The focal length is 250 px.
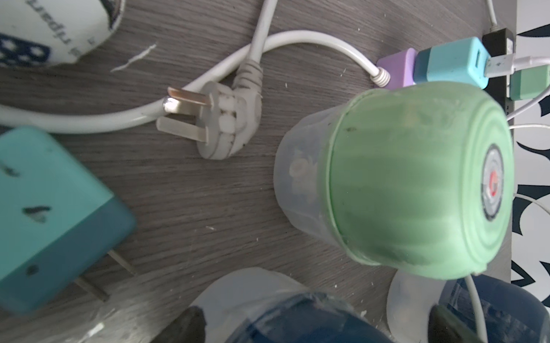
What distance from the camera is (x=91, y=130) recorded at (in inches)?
4.51

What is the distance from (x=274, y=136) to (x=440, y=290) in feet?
0.60

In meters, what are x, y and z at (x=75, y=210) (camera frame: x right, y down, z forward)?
(-0.066, 0.013, 0.093)

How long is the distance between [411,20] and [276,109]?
20.2 cm

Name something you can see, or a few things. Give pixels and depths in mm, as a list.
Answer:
- white plug (214,122): 114 mm
- loose teal adapter (27,218): 87 mm

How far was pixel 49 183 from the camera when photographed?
0.09 m

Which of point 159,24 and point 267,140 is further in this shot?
point 267,140

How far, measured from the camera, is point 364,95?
0.11 metres

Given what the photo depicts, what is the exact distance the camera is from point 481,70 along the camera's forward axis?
17.0cm

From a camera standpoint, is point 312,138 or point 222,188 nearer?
point 312,138

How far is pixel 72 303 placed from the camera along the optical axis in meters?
0.11

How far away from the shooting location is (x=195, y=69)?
5.45 inches

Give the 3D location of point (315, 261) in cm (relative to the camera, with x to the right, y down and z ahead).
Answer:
(3.2, 6.4, 18.3)

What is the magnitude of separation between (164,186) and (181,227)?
21mm

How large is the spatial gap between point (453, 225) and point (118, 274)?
0.14 meters

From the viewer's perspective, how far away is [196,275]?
139 millimetres

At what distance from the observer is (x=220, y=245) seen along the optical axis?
14.5 cm

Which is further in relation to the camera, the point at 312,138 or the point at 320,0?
the point at 320,0
